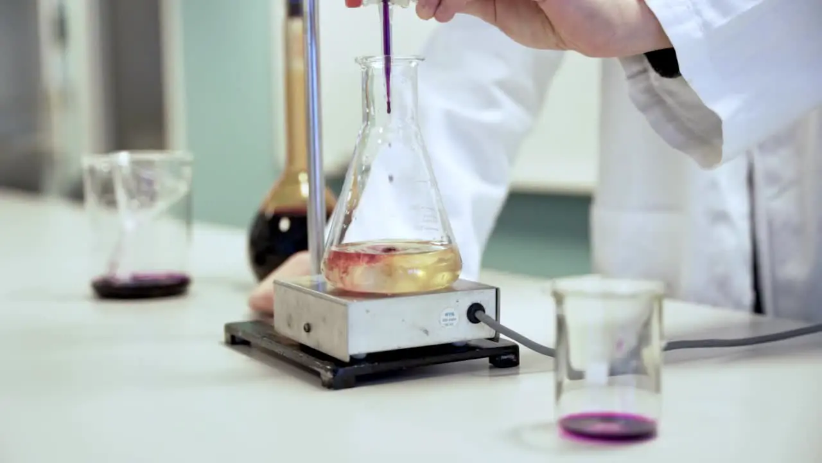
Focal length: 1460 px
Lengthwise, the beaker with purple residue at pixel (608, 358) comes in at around 8.2 centimetres.
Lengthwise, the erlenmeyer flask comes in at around 14.5 centimetres.
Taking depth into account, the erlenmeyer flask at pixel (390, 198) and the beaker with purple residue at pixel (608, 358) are 20.2 centimetres apart.
